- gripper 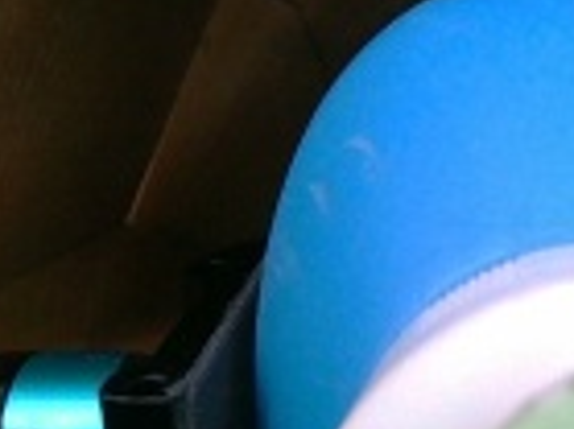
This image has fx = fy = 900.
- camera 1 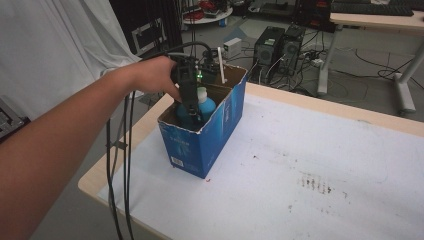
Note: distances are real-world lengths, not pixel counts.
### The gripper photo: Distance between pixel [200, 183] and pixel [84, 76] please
Roughly 2.9 inches

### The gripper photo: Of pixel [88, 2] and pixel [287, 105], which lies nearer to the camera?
Pixel [88, 2]

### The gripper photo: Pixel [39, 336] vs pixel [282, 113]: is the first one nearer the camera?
Yes

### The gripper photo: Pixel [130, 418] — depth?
Roughly 3.1 inches

